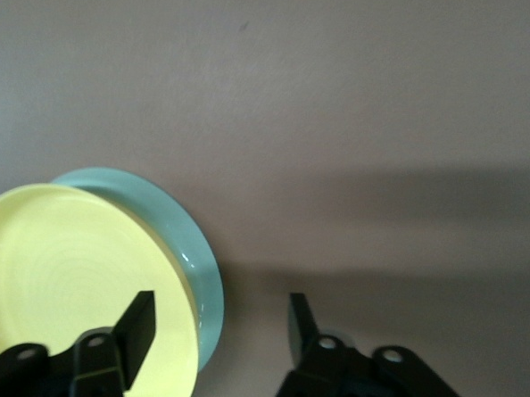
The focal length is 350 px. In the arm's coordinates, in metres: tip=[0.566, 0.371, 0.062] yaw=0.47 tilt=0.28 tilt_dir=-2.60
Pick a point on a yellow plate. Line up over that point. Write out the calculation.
Yellow plate: at (54, 262)
Where the gripper would land: (256, 262)
Offset right in the picture ≈ -0.150 m
Offset up in the picture ≈ -0.009 m
Picture right, in the arm's axes = (cos(yaw), sin(yaw)) = (cos(0.47), sin(0.47)) = (0.892, 0.453)
Picture up, in the arm's axes = (-sin(yaw), cos(yaw)) = (-0.453, 0.892)
Move = offset right × picture right + offset up × picture up = -0.150 × (0.892, 0.453) + (-0.009) × (-0.453, 0.892) = (-0.130, -0.076) m
New position = tip + move = (0.566, 0.371) + (-0.130, -0.076) = (0.436, 0.295) m
Distance to move = √((-0.130)² + (-0.076)²) = 0.151 m
Lined up already (within 0.02 m)? 0.151 ≥ 0.02, so no
